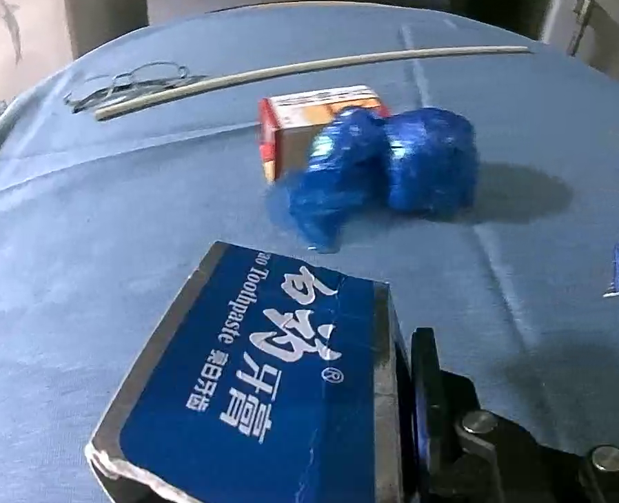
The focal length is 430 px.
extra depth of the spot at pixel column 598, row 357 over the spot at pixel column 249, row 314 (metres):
0.081
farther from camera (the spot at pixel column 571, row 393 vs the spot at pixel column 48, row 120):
spot at pixel column 48, row 120
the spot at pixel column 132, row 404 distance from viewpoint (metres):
0.076
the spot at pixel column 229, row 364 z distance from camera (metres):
0.091
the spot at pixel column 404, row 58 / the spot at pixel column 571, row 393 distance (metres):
0.394
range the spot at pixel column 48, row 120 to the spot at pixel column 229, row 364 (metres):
0.384
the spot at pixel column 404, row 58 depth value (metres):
0.437
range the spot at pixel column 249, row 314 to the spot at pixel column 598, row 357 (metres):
0.194
